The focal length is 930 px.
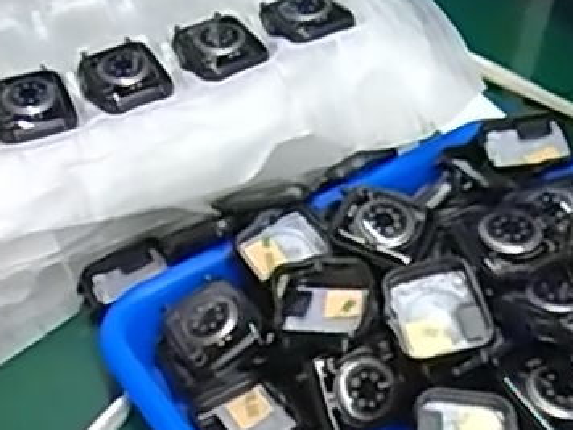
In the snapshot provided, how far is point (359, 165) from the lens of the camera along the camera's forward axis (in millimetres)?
452

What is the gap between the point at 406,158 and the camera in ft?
1.51

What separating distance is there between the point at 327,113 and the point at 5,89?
150mm

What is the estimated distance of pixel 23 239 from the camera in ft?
1.29

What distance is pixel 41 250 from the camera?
40.1 centimetres

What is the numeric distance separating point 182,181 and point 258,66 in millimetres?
68

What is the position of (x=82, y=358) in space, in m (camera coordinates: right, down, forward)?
(-0.094, 0.066, 0.425)

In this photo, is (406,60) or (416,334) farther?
(406,60)

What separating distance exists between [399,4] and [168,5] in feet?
0.39

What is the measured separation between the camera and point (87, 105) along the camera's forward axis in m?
0.42

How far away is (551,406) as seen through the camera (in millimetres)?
364

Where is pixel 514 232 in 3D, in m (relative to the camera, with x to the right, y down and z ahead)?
(0.094, 0.007, 0.402)

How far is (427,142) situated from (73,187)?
0.578ft

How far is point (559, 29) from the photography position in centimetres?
110.7

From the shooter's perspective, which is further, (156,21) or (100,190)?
(156,21)

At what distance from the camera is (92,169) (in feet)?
1.28

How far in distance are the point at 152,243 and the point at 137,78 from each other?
0.263 feet

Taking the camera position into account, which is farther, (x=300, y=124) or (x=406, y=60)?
(x=406, y=60)

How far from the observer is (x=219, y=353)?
375 mm

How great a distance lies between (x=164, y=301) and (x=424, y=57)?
6.86 inches

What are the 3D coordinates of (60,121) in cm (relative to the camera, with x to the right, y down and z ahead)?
(-10.2, -4.2, 41.0)
